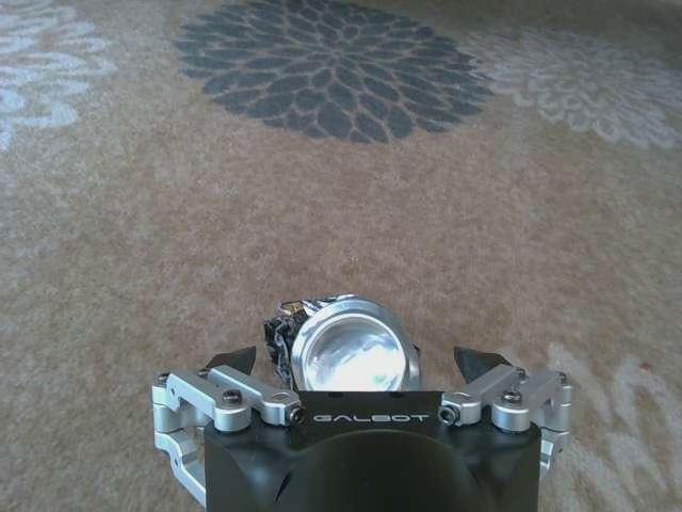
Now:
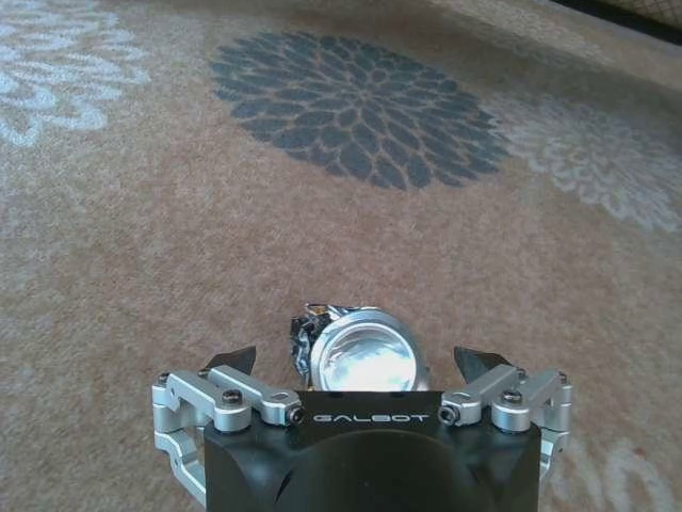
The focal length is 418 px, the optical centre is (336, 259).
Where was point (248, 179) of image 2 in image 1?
[226, 153]
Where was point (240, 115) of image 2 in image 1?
[211, 91]
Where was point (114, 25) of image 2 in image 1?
[73, 18]
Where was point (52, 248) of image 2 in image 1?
[40, 244]
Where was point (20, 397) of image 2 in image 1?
[27, 386]
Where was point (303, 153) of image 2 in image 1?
[279, 120]
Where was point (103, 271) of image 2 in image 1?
[92, 260]
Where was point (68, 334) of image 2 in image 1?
[66, 323]
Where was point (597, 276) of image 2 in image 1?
[592, 202]
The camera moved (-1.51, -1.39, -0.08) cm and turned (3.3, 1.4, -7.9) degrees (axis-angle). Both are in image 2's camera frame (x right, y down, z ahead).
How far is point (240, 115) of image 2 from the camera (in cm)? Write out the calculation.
In image 1: (211, 91)
Lens distortion: small
Without the rotation = (211, 91) rotated by (-3.3, -1.4, 7.9) degrees = (225, 101)
Parallax in x = 225 − 240 = -15 px
Pixels from centre = 225 − 336 = -111 px
Depth = (focal length × move right − pixels from centre × move ahead) ÷ parallax = (418 × (-1.51) − (-111) × (-0.08)) ÷ (-15) = (-631.18 − 8.88) ÷ (-15) = -640.06 ÷ (-15) = 42.7 cm
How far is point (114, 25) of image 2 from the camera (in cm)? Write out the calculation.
In image 1: (73, 18)
Lens distortion: small
Without the rotation = (73, 18) rotated by (-3.3, -1.4, 7.9) degrees = (101, 12)
Parallax in x = 101 − 114 = -13 px
Pixels from centre = 101 − 336 = -235 px
Depth = (focal length × move right − pixels from centre × move ahead) ÷ parallax = (418 × (-1.51) − (-235) × (-0.08)) ÷ (-13) = (-631.18 − 18.8) ÷ (-13) = -649.98 ÷ (-13) = 50.0 cm
